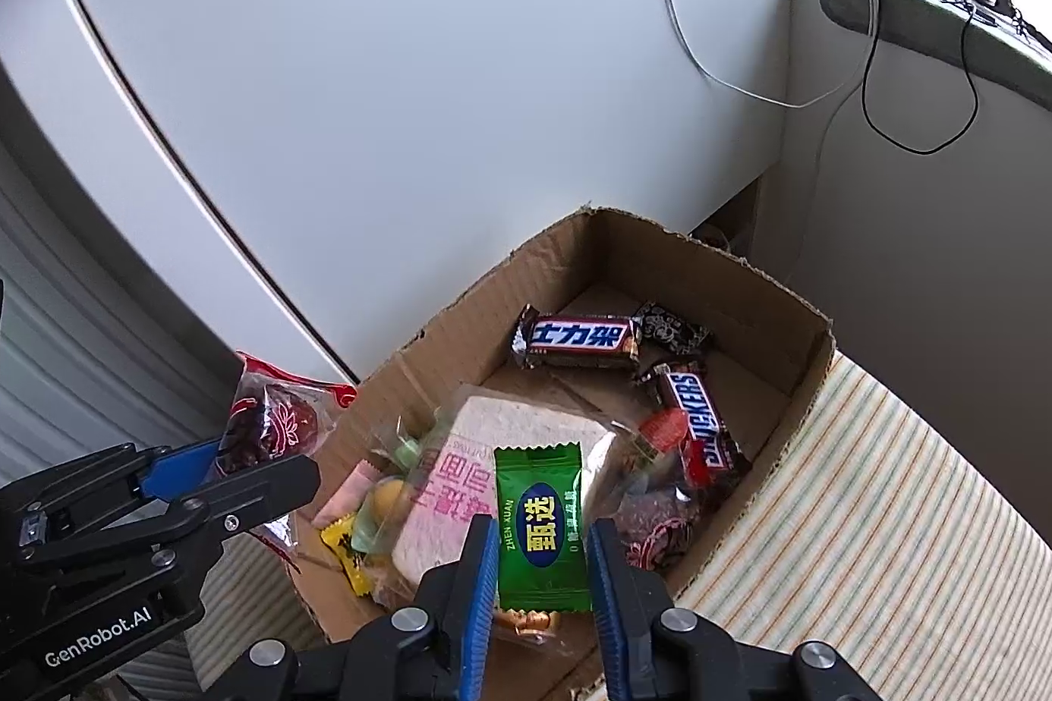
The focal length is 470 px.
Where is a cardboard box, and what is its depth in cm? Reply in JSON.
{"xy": [603, 260], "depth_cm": 29.3}
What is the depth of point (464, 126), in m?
0.24
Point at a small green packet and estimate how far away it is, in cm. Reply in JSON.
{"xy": [543, 575], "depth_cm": 12.4}
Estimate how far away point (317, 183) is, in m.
0.20
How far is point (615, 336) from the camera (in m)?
0.26
